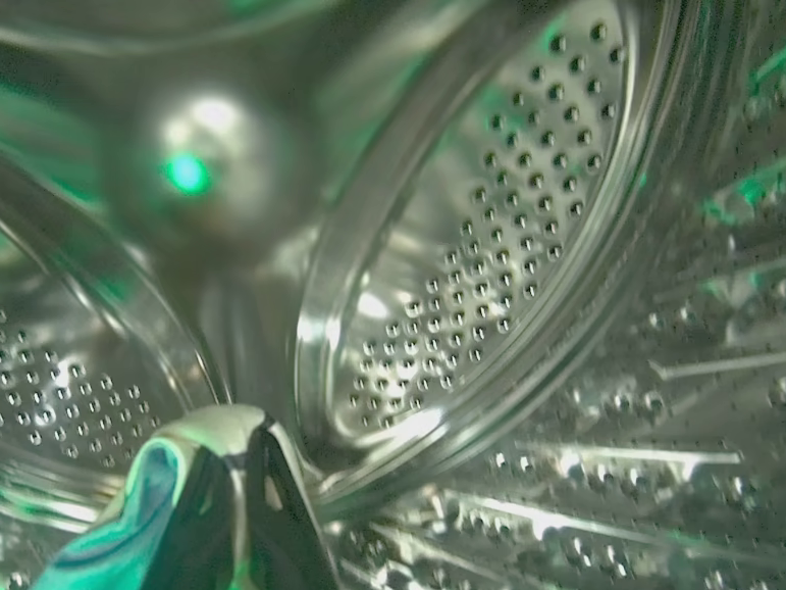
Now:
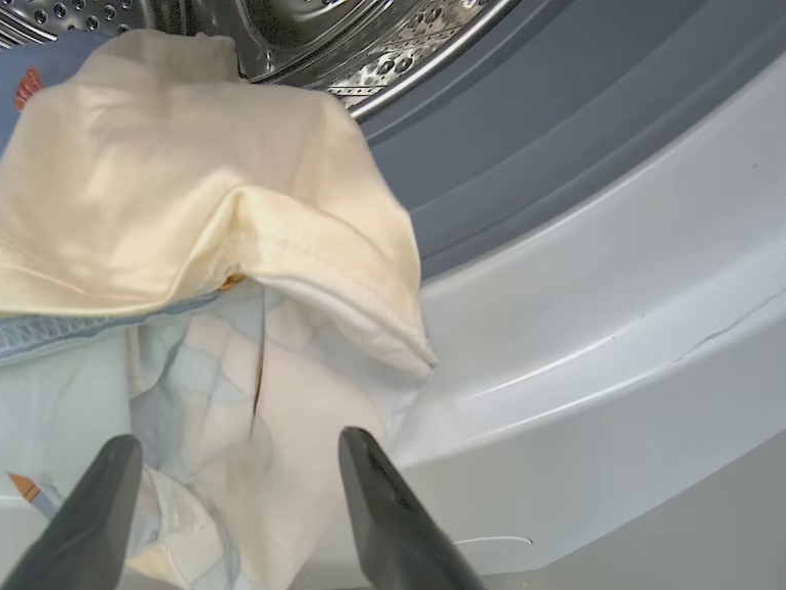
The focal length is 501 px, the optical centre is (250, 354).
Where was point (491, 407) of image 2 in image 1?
out of view
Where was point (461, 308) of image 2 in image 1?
out of view
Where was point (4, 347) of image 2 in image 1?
out of view
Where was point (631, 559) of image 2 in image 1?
out of view
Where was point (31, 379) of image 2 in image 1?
out of view
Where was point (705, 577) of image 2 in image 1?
out of view
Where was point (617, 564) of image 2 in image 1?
out of view
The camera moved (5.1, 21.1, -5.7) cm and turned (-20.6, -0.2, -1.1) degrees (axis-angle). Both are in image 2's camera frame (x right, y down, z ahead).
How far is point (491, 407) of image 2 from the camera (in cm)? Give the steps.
Match in image 1: out of view, so can't triangulate
Depth ≈ 17.9 cm
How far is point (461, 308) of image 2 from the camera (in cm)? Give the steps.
Match in image 1: out of view, so can't triangulate
Depth ≈ 15.0 cm
